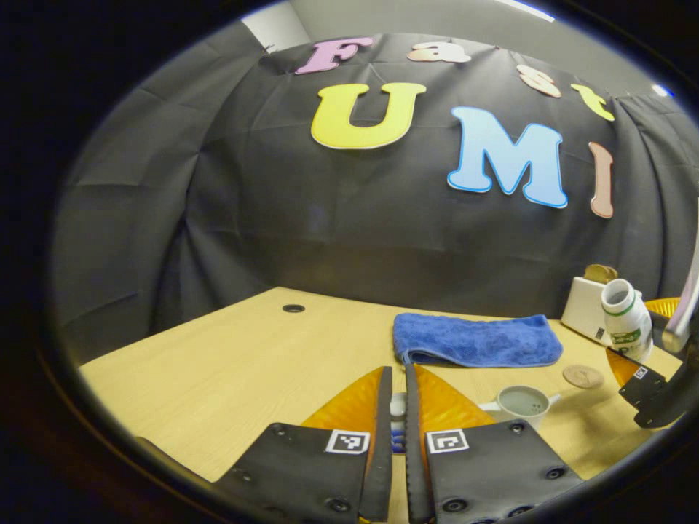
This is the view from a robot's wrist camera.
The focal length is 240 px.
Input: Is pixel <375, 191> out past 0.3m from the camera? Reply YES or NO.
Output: YES
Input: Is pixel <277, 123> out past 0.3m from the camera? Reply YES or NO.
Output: YES
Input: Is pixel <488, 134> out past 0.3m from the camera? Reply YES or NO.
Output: YES
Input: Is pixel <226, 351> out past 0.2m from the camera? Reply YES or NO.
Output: YES
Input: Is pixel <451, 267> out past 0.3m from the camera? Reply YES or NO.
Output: YES
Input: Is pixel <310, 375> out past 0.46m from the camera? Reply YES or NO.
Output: NO
